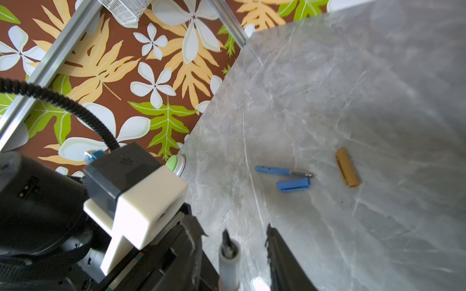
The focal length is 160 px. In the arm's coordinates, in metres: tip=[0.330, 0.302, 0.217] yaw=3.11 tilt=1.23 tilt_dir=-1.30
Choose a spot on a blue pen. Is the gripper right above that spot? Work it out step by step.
Blue pen: pixel (285, 172)
Going straight down, the gripper lands at: (327, 260)
Offset right in the image ~ -0.026 m
Offset up in the image ~ 0.129 m
Image right, in the arm's axes = (cos(yaw), sin(yaw)) = (cos(3.11), sin(3.11)) = (-1.000, 0.032)
Image up, in the arm's axes = (-sin(yaw), cos(yaw)) = (-0.032, -1.000)
Move = offset right * image right + offset up * image up = -0.026 * (-1.000, 0.032) + 0.129 * (-0.032, -1.000) = (0.022, -0.130) m
New position = tip + move = (0.330, 0.302) + (0.022, -0.130) = (0.352, 0.172) m
Distance to move = sqrt(0.022**2 + (-0.130)**2) = 0.132 m
Lined up (within 0.02 m)? 0.132 >= 0.02, so no
